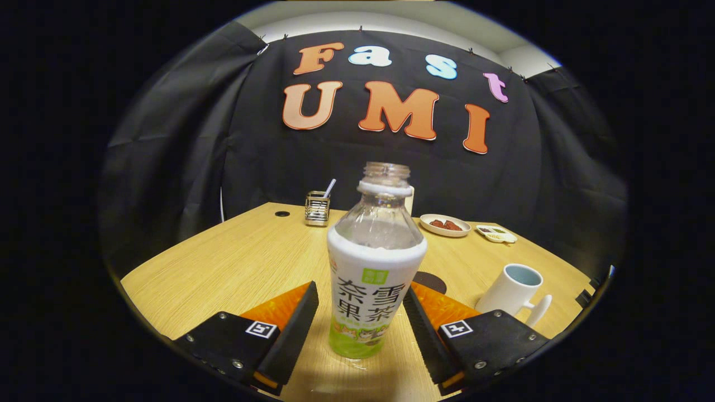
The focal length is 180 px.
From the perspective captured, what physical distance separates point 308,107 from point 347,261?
84.2cm

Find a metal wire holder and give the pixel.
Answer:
(317, 208)

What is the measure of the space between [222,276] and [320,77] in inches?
37.25

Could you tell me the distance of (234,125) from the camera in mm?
652

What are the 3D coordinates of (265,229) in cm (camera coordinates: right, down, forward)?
(-26.3, 6.5, 44.6)

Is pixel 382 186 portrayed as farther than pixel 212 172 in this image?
No

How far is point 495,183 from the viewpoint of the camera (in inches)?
30.69

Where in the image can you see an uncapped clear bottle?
[373, 278]

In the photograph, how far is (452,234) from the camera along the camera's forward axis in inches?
20.45

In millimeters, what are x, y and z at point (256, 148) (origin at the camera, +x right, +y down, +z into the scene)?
(-504, -326, 719)

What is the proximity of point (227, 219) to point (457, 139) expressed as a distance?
1199 mm

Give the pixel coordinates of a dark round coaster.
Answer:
(433, 282)

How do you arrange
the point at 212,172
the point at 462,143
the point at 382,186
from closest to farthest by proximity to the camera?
1. the point at 382,186
2. the point at 212,172
3. the point at 462,143

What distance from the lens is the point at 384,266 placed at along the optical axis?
86 millimetres

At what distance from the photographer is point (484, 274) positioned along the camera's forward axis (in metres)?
0.318

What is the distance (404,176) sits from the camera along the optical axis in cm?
10.2

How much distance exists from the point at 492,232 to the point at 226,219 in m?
1.189

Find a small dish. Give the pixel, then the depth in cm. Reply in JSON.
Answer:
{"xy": [495, 233], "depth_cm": 57.6}

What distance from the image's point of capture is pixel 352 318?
0.342 ft

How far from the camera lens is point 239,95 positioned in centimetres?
61.4

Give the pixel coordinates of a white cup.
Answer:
[510,291]

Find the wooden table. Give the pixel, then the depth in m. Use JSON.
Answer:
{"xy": [234, 268], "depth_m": 0.252}

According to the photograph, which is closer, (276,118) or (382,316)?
(382,316)
